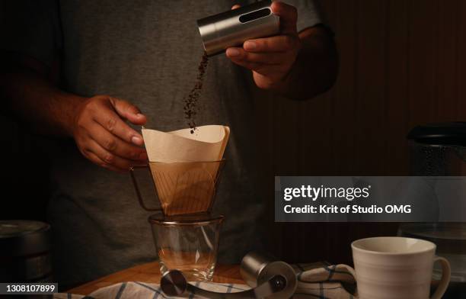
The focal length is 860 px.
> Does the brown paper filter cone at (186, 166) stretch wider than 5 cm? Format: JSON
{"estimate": true}
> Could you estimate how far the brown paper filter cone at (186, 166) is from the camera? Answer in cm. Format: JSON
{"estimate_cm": 119.4}
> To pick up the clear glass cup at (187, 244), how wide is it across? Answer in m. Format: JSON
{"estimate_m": 0.105}
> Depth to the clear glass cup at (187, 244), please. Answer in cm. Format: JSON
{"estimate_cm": 120.1}
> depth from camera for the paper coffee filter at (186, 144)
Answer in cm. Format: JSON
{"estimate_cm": 119.9}
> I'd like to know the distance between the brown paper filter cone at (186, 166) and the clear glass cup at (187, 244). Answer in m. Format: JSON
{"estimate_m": 0.109}
